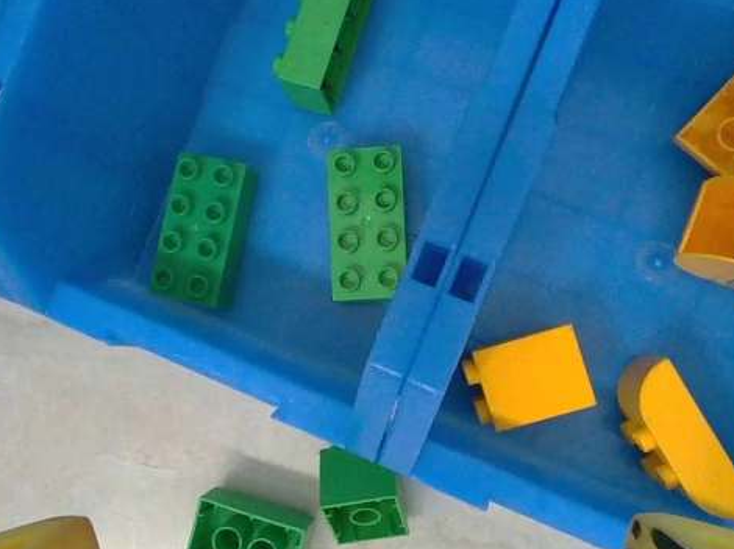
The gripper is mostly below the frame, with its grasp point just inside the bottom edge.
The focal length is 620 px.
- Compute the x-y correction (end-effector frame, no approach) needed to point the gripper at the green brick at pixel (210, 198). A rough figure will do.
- 0.06 m left; 0.00 m up
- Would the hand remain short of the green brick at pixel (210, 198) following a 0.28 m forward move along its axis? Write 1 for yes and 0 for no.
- 0
